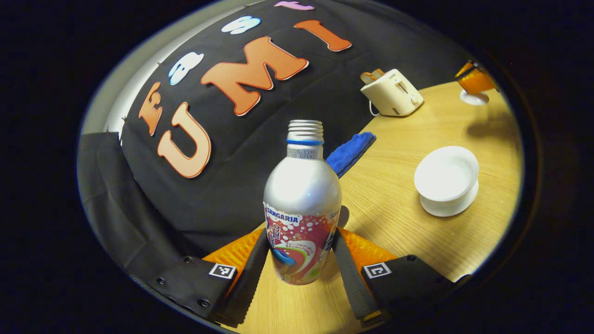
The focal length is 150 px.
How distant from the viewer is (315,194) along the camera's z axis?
9.0 centimetres

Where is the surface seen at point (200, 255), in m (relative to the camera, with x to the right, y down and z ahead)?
(-0.529, 0.546, 0.539)

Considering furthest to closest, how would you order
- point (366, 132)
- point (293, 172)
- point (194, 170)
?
point (194, 170) → point (366, 132) → point (293, 172)

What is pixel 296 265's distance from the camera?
0.105m

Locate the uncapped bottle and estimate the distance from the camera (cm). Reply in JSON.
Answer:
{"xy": [302, 209], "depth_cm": 8.9}

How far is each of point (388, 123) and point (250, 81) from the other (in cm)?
51.3

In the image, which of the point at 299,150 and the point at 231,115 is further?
the point at 231,115

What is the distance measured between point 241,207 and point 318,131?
564 millimetres

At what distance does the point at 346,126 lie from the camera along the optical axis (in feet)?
1.755

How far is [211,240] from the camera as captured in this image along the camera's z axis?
593 mm

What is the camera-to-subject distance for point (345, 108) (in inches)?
20.12

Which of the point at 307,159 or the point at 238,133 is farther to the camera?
the point at 238,133

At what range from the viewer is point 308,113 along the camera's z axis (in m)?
0.490

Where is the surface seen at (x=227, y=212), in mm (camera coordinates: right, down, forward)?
(-298, 216, 559)

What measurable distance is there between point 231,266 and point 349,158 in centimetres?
38.6

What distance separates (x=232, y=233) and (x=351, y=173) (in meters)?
0.611

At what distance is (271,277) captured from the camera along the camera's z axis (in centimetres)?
24.4

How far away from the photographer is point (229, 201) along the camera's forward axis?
54.4 cm

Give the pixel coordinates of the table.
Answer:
(399, 152)
